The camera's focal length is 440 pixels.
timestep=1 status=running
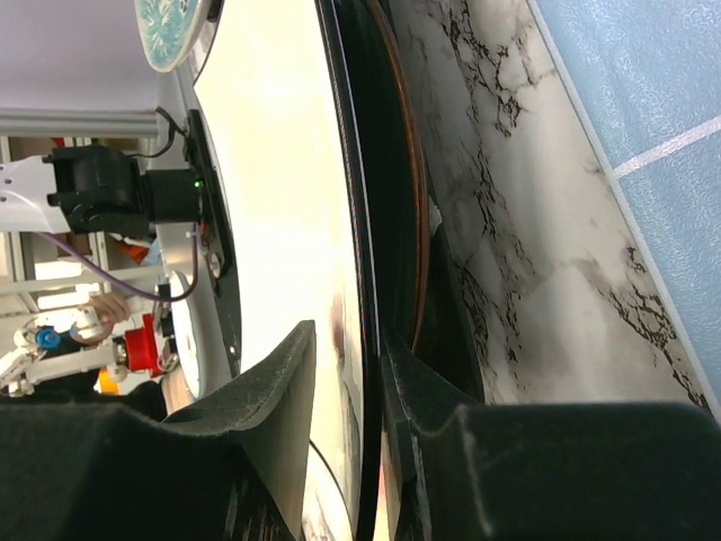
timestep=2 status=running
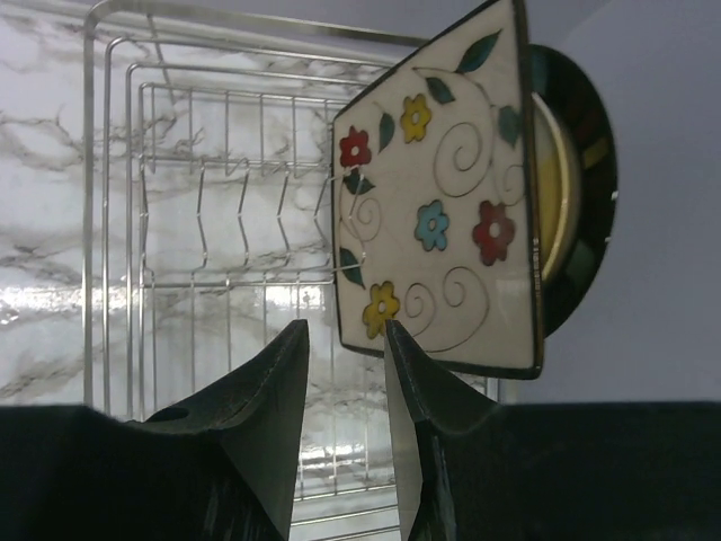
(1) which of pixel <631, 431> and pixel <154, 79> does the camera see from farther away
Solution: pixel <154, 79>
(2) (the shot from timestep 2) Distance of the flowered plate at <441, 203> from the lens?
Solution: approx. 29.3 cm
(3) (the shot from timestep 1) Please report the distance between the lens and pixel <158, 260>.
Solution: approx. 223.9 cm
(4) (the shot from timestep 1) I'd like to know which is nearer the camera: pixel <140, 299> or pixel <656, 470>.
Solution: pixel <656, 470>
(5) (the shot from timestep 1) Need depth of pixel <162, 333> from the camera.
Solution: approx. 98.5 cm
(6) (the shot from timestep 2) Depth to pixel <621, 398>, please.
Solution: approx. 35.8 cm
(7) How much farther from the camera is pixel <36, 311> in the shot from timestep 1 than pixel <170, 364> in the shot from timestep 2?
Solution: 166.8 cm
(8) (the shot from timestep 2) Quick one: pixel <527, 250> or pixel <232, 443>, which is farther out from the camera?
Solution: pixel <527, 250>
